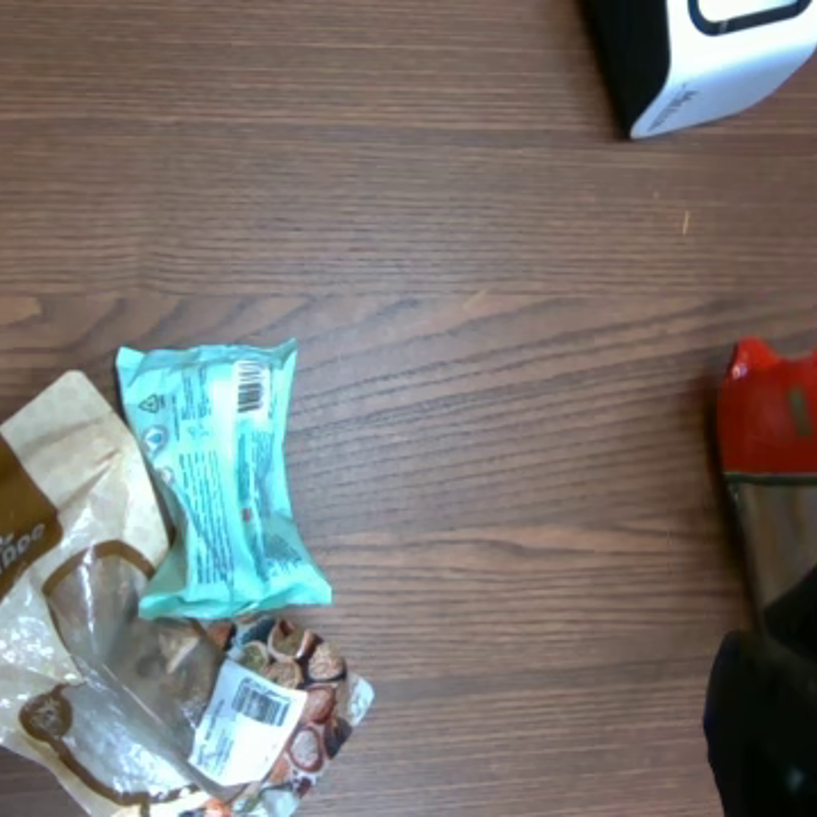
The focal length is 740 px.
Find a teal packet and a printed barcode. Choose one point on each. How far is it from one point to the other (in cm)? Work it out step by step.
Teal packet: pixel (205, 396), depth ≈ 33.7 cm
Printed barcode: pixel (262, 706), depth ≈ 31.0 cm
Offset across the image ≈ 13.4 cm
Depth offset = 33.7 - 31.0 = 2.7 cm
Total distance = √(offset across the image² + depth offset²) = √(13.4² + 2.7²) = 13.7 cm
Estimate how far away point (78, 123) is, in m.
0.360
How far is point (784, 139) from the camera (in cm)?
42.2
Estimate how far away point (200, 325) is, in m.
0.362
